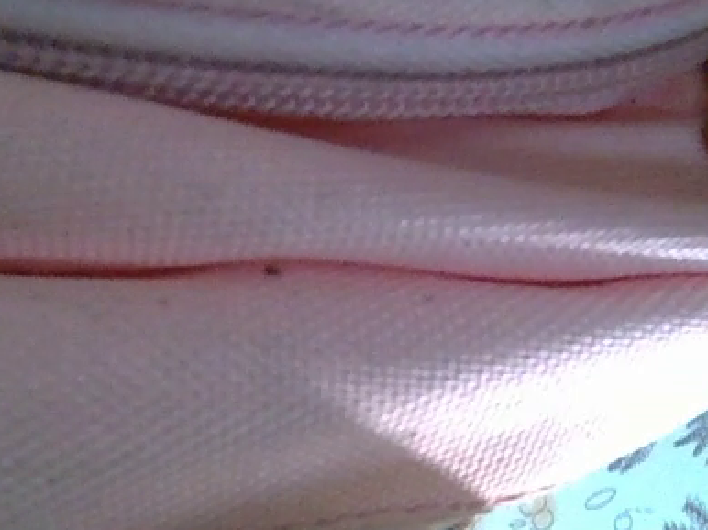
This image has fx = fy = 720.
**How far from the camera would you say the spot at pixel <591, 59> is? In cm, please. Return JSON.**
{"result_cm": 6.5}

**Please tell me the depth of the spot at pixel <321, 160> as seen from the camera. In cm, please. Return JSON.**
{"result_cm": 6.1}

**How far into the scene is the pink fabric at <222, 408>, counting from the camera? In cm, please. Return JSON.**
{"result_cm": 5.6}

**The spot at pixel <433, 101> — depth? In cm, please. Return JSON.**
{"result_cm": 6.3}

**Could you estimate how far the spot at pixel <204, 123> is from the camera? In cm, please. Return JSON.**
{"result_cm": 6.1}

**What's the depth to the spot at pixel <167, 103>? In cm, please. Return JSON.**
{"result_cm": 6.3}

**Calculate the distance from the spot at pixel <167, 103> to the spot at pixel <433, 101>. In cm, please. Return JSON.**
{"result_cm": 2.3}

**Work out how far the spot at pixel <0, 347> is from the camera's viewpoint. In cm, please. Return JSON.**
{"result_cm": 5.4}

